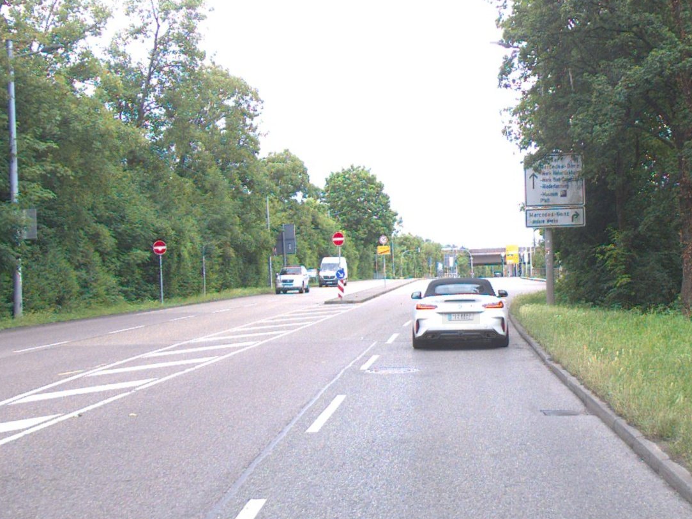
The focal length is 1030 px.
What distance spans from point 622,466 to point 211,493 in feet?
10.2

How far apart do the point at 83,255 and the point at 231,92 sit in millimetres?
25604

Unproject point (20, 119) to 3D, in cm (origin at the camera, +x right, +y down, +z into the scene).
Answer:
(-1156, -478, 3813)

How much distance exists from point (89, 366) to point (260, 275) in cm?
5683

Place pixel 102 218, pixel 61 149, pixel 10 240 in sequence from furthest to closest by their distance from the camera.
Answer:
pixel 102 218
pixel 61 149
pixel 10 240

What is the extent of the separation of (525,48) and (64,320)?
61.3 ft

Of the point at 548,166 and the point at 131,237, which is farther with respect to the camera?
the point at 131,237

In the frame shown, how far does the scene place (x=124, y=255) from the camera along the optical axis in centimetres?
4682

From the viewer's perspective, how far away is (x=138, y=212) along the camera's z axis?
166 feet

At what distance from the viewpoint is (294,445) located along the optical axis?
29.9 feet

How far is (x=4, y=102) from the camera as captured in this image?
3238 centimetres

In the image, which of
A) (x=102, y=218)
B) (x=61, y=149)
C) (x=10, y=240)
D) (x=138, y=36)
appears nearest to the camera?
(x=10, y=240)

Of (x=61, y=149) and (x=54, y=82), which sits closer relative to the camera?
(x=54, y=82)

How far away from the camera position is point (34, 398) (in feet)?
43.7

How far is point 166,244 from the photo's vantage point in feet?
157

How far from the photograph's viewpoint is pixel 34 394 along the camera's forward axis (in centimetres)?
1384

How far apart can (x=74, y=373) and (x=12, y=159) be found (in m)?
18.9

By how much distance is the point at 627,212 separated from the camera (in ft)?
108

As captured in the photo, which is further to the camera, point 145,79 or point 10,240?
point 145,79

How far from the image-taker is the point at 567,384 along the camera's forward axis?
13.4 meters

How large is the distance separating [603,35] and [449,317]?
9579 mm

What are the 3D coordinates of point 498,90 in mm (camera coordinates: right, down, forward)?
(4014, -4236, 26868)

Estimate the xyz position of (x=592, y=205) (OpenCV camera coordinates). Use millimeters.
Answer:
(8494, -1777, 34980)
